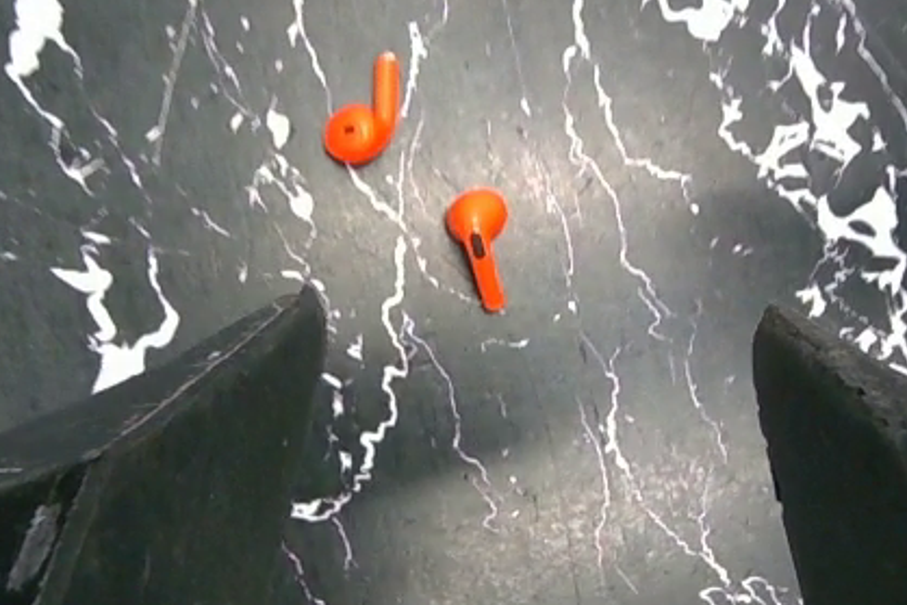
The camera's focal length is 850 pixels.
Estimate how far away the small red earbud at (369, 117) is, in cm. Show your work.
Real span ≈ 2.8 cm
Endpoints: (336, 160), (398, 81)
Apparent span = √((398 − 336)² + (160 − 81)²) = 100 px
Distance from the camera = focal length × real span / apparent span = 850 × 2.8 / 100 = 23.8 cm
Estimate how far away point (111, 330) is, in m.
0.218
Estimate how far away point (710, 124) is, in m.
0.260
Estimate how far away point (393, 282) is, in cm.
23.4
